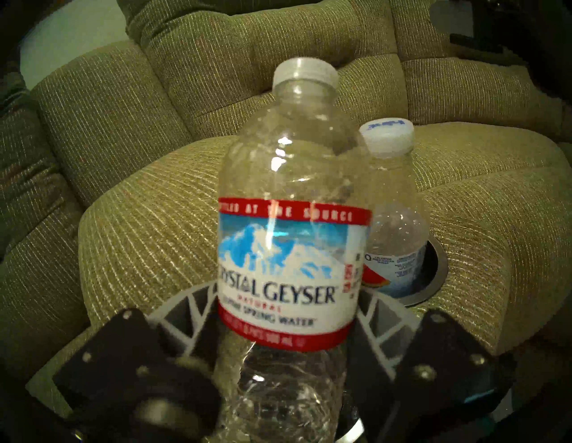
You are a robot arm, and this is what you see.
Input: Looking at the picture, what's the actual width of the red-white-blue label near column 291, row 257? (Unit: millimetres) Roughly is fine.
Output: 55 mm
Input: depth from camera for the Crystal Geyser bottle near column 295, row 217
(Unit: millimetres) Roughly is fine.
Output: 69 mm
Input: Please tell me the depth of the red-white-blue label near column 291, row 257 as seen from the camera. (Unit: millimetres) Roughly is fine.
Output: 69 mm
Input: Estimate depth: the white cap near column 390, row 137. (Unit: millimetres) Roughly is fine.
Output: 125 mm
